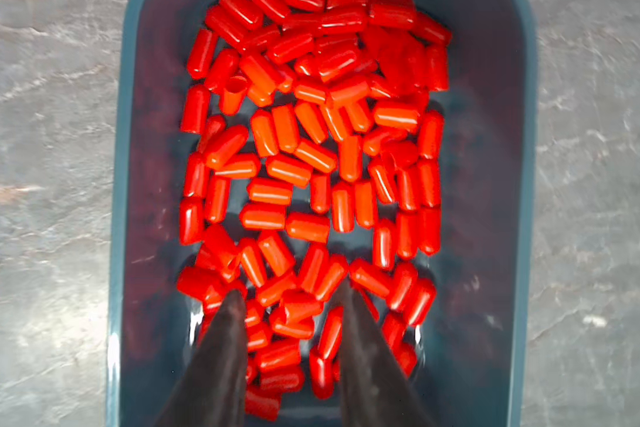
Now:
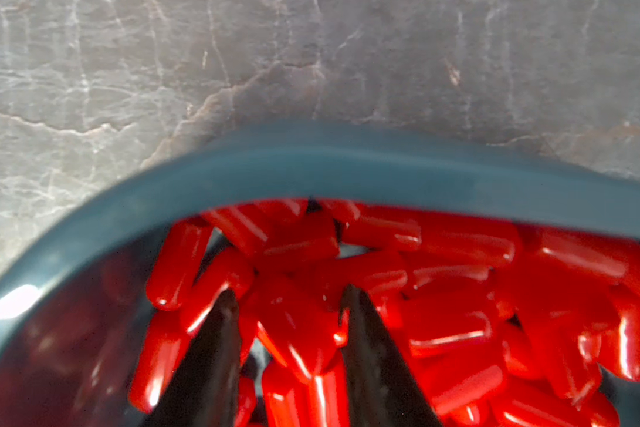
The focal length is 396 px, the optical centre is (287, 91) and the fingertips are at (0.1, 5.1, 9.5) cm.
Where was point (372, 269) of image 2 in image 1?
[300, 25]
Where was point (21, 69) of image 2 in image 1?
out of view
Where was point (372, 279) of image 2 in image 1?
[301, 31]
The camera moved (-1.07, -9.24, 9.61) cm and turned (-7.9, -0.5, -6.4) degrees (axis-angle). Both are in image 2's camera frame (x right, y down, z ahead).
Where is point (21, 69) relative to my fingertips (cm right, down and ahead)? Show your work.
Same point in image 1: out of view, so can't triangulate
Depth: about 10.7 cm
Right of the camera = (x - centre x) * depth / focal length = (21 - 287) * 10.7 / 396 = -7.2 cm
Down from the camera = (y - centre y) * depth / focal length = (69 - 91) * 10.7 / 396 = -0.6 cm
From the fingertips = (right, down, depth) - fingertips = (-7.2, -0.6, 10.7) - (0.1, 5.1, 9.5) = (-7.3, -5.7, 1.2) cm
If I closed now, would that point be between the fingertips? no
